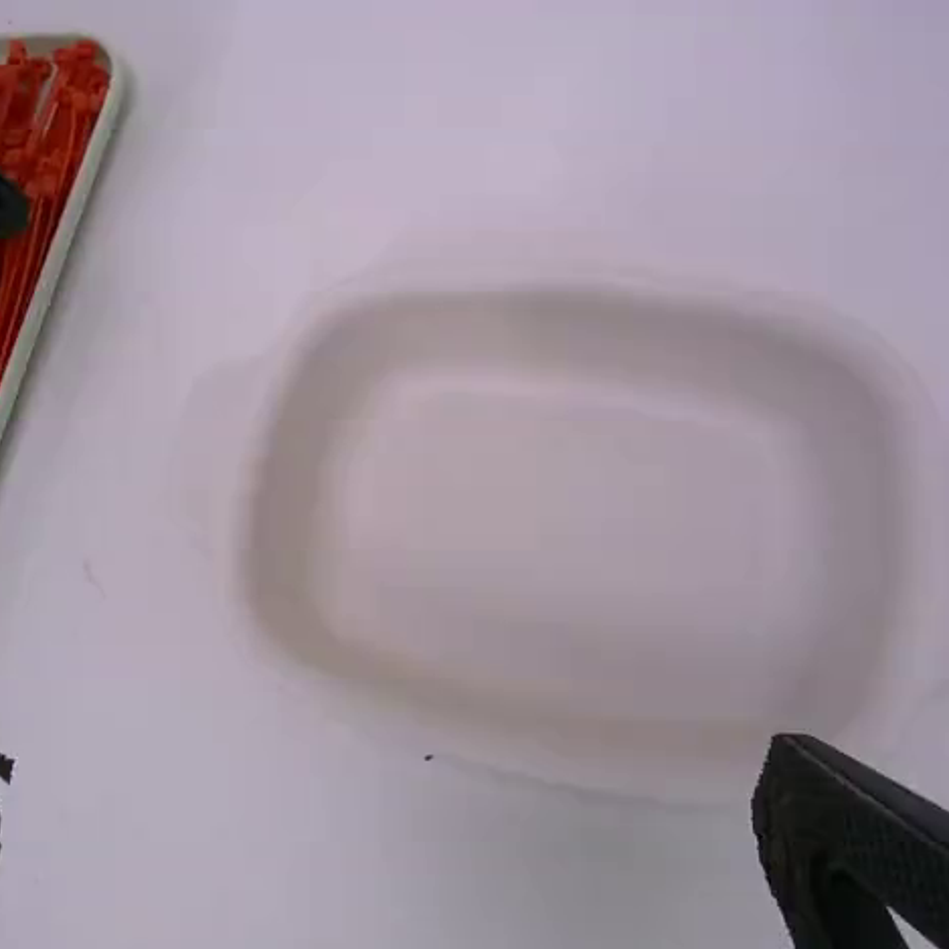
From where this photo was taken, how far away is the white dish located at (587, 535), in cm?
Approx. 25.7 centimeters.

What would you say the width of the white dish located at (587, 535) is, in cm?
Approx. 18.6 centimeters.

